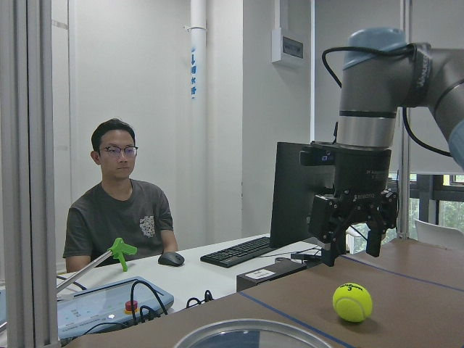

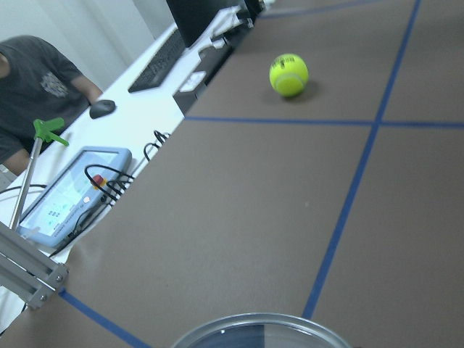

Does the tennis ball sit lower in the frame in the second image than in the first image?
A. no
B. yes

A

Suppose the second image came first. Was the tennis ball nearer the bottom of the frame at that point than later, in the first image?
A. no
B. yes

A

